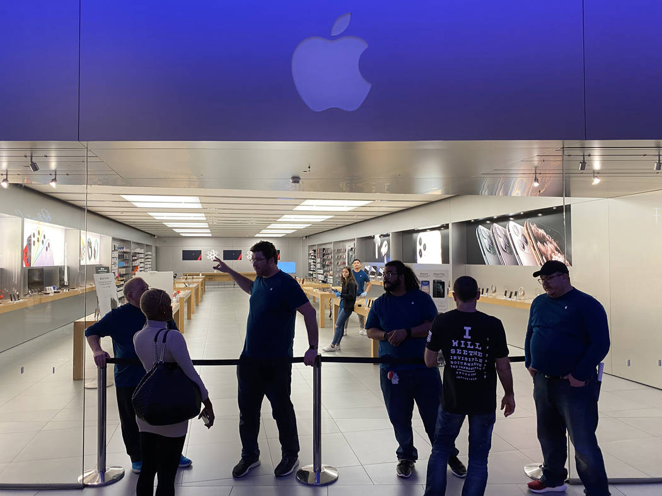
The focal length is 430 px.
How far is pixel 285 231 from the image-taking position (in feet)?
62.5

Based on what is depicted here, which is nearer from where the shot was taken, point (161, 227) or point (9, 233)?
point (9, 233)

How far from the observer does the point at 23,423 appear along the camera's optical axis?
4121 millimetres

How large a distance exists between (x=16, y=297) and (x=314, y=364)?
4243mm

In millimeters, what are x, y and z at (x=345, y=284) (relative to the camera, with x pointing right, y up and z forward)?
(256, -638, 7512)

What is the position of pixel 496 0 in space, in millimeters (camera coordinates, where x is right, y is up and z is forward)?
(1104, 1654, 2895)

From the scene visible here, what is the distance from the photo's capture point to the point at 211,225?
1636 centimetres

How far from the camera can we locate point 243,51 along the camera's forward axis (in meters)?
2.88

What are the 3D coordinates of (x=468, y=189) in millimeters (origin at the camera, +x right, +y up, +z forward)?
(1681, 712, 5297)

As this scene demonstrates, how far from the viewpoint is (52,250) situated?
5.60 metres

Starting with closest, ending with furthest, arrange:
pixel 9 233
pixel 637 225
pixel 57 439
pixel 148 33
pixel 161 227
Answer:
pixel 148 33 → pixel 57 439 → pixel 9 233 → pixel 637 225 → pixel 161 227

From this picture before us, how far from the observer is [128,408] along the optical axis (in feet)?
9.75

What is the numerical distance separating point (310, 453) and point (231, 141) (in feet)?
8.12

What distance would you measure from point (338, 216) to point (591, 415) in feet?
34.6

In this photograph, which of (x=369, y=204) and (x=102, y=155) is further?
(x=369, y=204)

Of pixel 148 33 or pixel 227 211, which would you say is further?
pixel 227 211

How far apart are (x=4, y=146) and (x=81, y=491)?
2.39 meters

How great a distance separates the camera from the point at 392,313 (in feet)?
9.98

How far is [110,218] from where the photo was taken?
45.1 ft

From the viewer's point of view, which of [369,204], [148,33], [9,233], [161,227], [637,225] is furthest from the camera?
[161,227]

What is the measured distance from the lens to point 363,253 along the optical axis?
16359mm

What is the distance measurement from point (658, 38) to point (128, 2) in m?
3.51

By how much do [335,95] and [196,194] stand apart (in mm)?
5909
